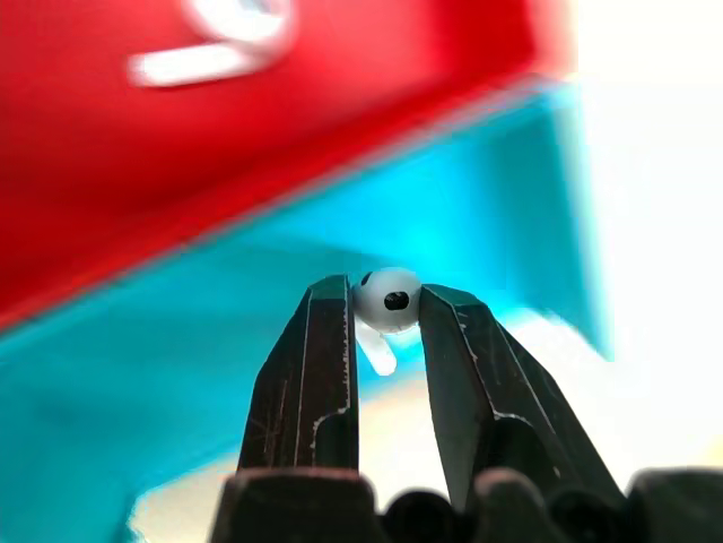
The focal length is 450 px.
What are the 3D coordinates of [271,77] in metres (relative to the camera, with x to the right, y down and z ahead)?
(-0.019, -0.045, 0.103)

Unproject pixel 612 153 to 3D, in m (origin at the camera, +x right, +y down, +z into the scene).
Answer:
(0.074, -0.034, 0.126)

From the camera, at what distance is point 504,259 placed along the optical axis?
12.7 centimetres

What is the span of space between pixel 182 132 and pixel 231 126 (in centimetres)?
1.1

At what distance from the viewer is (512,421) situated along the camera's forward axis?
0.061m

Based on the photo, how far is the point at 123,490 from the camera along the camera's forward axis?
0.437ft

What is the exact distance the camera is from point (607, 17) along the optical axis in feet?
0.360

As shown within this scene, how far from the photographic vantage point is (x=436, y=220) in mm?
118

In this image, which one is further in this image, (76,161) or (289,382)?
(76,161)

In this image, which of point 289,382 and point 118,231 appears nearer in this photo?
point 289,382

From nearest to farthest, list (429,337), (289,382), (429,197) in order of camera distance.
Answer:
1. (289,382)
2. (429,337)
3. (429,197)

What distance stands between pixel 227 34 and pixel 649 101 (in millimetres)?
112

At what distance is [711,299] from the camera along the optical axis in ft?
0.515

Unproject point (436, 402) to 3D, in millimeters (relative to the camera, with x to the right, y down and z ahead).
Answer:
(16, 25, 86)

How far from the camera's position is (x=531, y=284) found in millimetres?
130

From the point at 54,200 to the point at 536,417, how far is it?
0.111 metres

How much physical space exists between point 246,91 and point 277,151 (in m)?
0.015

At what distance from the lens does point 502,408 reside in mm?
61

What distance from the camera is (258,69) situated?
0.101 meters

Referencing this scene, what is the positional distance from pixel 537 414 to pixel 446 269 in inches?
2.63

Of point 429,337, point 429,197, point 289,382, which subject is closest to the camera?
point 289,382

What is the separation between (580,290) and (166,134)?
10.6 centimetres
